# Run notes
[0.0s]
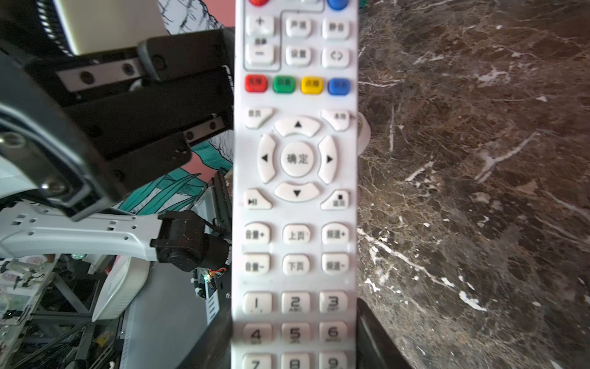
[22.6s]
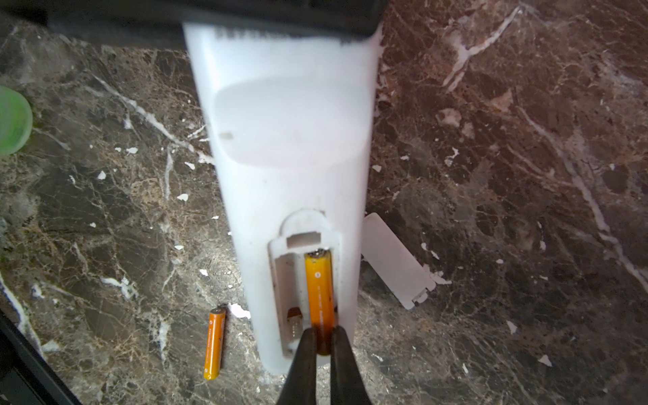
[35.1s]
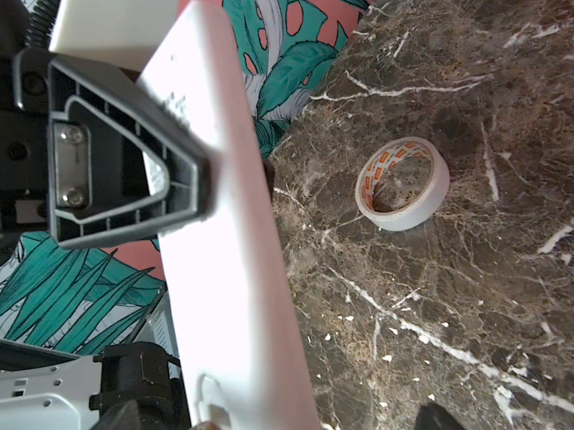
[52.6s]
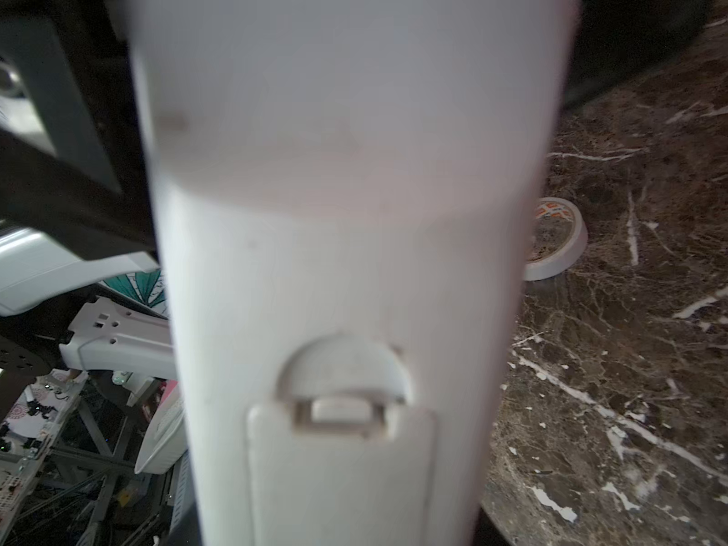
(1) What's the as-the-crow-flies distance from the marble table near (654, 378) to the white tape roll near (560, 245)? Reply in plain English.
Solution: A straight line from the marble table near (654, 378) to the white tape roll near (560, 245) would be 0.130 metres long.
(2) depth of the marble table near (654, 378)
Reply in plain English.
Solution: Measured from the camera, the marble table near (654, 378) is 0.260 metres away.
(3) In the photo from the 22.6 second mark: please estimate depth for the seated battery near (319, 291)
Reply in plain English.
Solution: The camera depth at the seated battery near (319, 291) is 0.086 metres.
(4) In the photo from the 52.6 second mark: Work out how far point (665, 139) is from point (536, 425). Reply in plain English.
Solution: Measured in 3D, the distance from point (665, 139) to point (536, 425) is 0.306 metres.
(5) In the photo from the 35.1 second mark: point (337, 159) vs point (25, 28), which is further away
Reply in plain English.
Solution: Between point (337, 159) and point (25, 28), the object deeper in the scene is point (337, 159).
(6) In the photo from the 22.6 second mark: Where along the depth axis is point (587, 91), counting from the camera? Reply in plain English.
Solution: Point (587, 91) lies at roughly 0.151 metres from the camera.
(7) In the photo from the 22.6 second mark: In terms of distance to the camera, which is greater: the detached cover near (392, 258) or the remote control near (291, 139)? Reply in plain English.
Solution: Between the detached cover near (392, 258) and the remote control near (291, 139), the object deeper in the scene is the detached cover.
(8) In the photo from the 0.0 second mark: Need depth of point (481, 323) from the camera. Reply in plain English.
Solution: The distance from the camera to point (481, 323) is 0.188 metres.
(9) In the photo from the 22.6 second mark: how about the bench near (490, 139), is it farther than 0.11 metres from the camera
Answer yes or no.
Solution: Yes
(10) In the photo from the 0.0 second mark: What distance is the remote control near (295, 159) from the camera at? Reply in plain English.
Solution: The distance between the camera and the remote control near (295, 159) comes out to 0.077 metres.
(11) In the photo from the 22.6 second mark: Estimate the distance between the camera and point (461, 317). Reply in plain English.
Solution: Relative to the camera, point (461, 317) sits at a depth of 0.154 metres.
